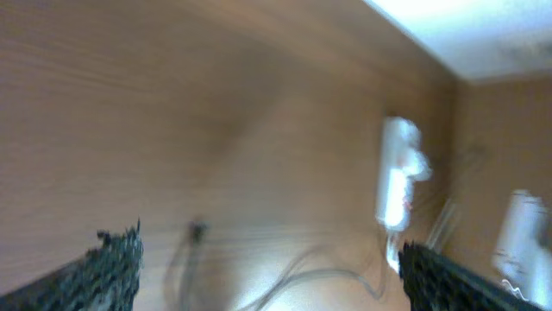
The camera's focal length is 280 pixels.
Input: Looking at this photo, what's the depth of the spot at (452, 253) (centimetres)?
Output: Approx. 81.0 cm.
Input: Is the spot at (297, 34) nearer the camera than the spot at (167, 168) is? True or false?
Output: False.
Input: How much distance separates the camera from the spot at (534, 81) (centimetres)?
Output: Approx. 71.7 cm.
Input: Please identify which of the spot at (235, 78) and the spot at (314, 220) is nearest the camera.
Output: The spot at (235, 78).
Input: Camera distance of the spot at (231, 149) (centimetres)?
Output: Approx. 32.5 cm.
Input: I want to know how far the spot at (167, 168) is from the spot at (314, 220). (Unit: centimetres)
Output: Approx. 23.9 cm.
